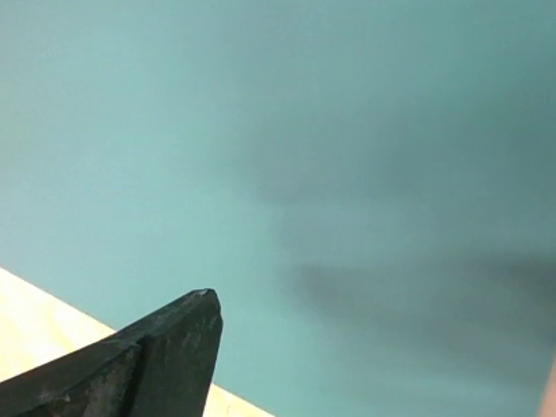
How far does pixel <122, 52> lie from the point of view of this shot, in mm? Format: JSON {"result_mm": 199}
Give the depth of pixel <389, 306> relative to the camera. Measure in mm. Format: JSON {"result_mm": 173}
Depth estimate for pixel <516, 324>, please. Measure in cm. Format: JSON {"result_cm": 14.8}
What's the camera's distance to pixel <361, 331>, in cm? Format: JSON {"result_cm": 18.5}
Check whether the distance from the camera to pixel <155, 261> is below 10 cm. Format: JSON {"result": false}
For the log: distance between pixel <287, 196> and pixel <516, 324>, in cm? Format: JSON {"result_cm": 7.6}
